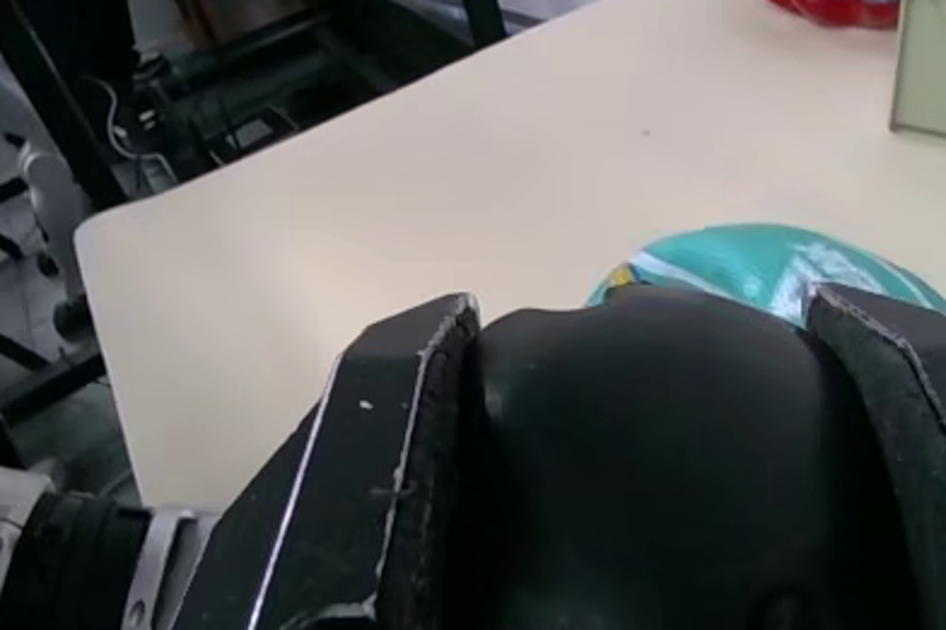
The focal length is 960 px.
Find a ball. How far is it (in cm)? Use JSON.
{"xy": [771, 269], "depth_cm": 31.9}
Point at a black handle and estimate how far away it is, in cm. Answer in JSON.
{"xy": [638, 532], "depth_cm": 6.9}
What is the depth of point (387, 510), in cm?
6.2
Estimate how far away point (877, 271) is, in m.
0.316
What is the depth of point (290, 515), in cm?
6.3
